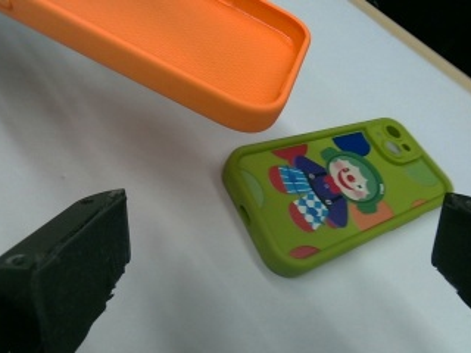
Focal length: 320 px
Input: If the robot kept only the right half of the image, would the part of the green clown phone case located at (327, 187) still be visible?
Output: yes
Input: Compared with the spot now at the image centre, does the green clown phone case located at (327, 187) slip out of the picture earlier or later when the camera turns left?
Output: earlier
